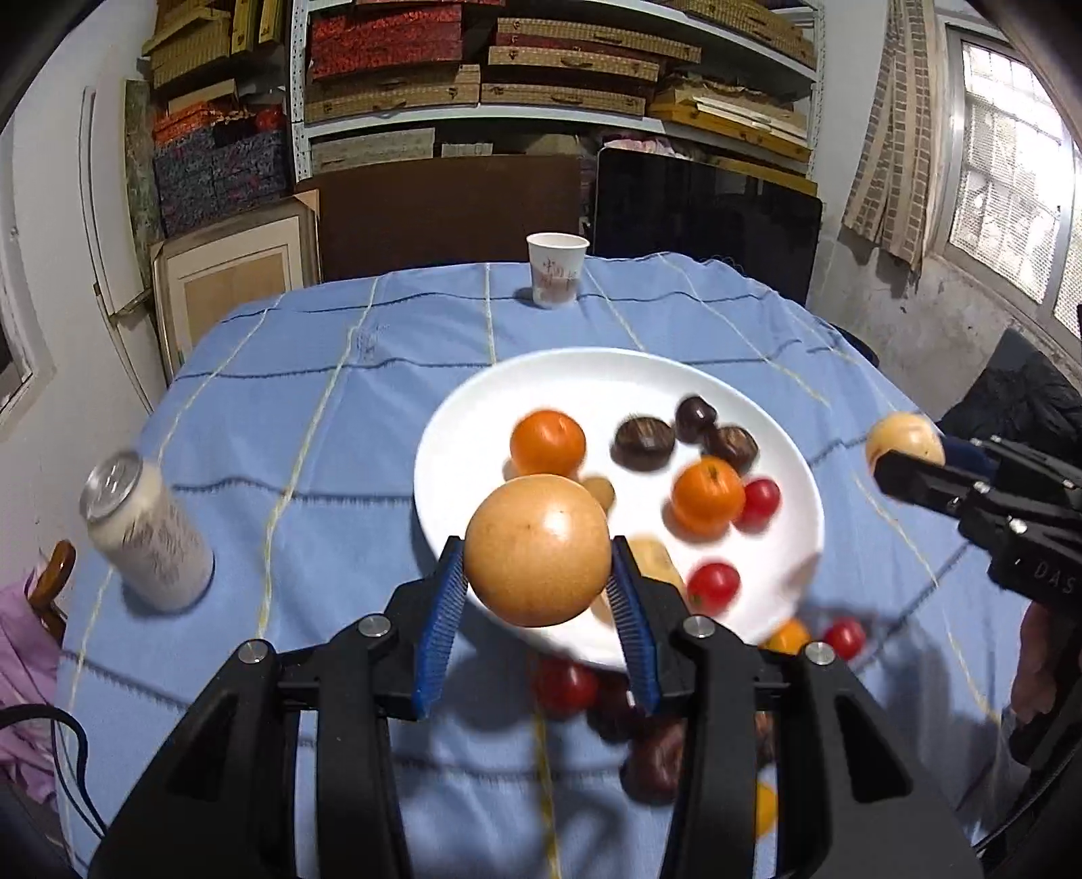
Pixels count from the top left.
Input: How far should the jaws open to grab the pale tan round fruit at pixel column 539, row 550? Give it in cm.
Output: ~3.9 cm
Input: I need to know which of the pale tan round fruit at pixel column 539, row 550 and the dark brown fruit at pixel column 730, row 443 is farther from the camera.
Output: The dark brown fruit
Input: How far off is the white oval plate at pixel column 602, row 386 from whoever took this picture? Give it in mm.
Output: ~330 mm
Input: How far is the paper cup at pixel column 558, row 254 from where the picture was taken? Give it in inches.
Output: ~17.0 in
